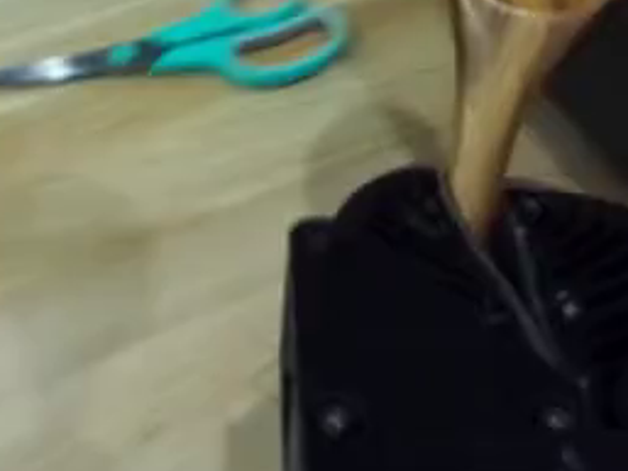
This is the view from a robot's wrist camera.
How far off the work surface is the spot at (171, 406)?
0.0 cm
